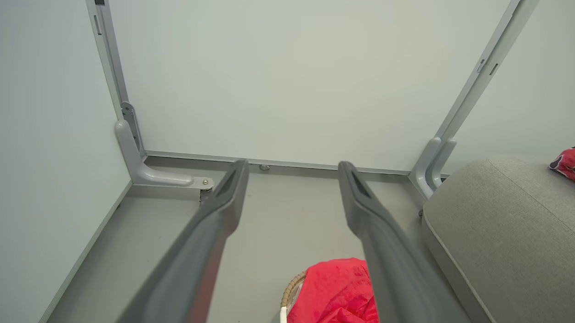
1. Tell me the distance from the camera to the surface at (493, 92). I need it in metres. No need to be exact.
Roughly 0.68 m.
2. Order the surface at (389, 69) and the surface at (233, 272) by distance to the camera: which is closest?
The surface at (233, 272).
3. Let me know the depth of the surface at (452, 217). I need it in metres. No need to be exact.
Maybe 0.51 m.
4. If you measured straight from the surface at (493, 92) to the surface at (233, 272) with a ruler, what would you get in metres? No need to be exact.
0.92 m
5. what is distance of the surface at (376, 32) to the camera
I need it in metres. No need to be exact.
I'd estimate 0.57 m.
